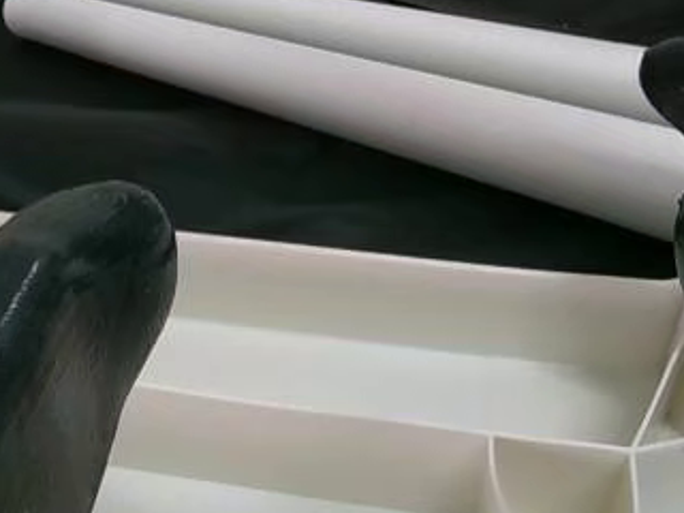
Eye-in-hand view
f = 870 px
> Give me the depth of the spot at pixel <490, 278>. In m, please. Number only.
0.23
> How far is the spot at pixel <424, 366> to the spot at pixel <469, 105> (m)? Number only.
0.10
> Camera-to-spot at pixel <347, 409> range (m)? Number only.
0.23
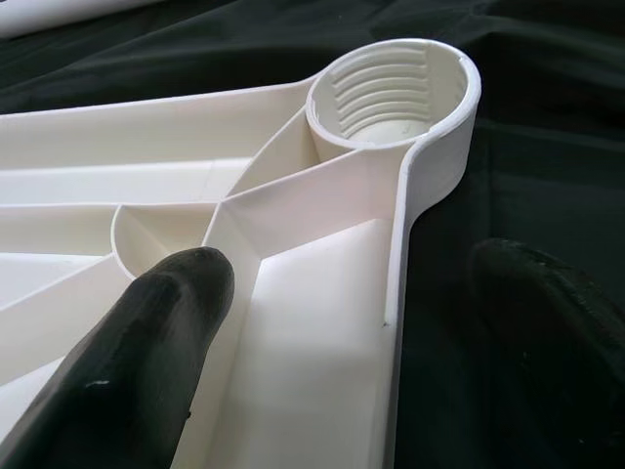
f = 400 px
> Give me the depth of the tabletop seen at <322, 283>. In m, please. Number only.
0.13
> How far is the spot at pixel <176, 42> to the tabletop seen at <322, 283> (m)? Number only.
0.20
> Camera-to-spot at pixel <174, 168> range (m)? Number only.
0.20
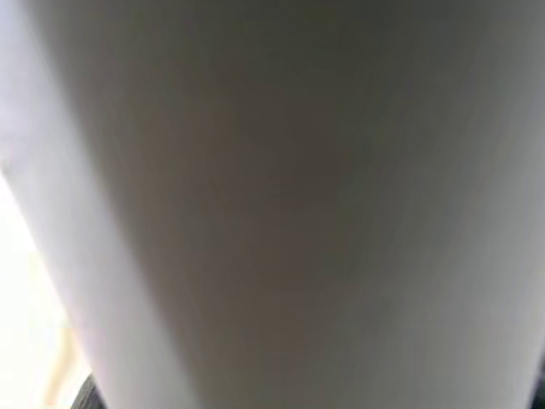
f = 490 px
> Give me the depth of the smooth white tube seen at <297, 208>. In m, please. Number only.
0.05
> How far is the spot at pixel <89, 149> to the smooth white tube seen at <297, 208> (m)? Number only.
0.02
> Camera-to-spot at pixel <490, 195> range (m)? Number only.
0.05
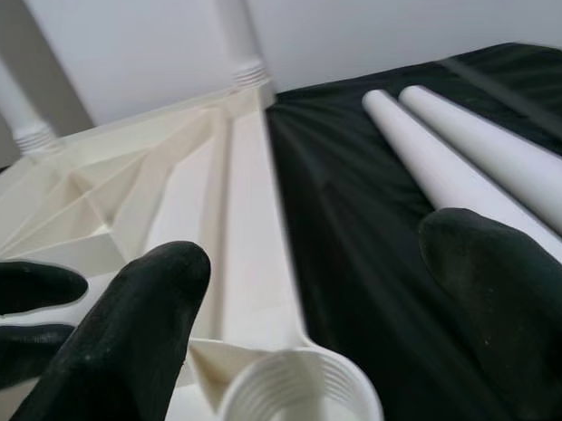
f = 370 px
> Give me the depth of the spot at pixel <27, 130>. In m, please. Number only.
0.52
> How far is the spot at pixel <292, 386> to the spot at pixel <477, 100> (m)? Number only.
0.42
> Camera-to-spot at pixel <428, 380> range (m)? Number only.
0.16
